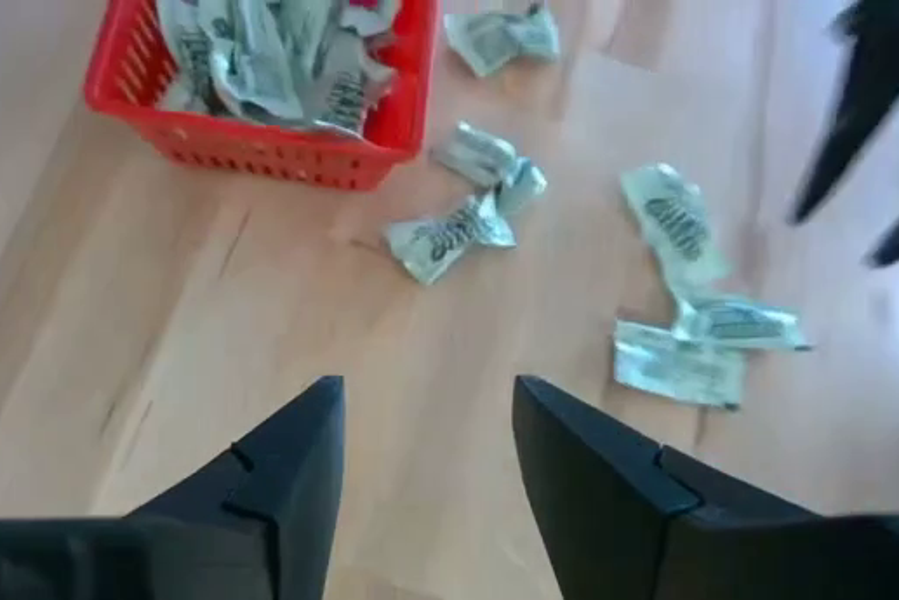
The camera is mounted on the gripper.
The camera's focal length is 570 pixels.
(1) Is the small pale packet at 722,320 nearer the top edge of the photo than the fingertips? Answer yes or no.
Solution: Yes
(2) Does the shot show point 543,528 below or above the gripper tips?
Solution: Below
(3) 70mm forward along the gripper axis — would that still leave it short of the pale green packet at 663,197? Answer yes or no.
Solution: Yes
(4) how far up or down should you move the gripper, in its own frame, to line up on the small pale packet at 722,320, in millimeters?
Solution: Down by 34mm
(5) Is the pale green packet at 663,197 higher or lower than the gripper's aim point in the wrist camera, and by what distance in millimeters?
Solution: Up by 13mm
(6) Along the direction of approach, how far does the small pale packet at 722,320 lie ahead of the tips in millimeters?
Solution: Approximately 133mm
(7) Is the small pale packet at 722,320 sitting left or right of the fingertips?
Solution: Right
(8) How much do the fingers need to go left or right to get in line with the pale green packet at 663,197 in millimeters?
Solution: Right by 117mm
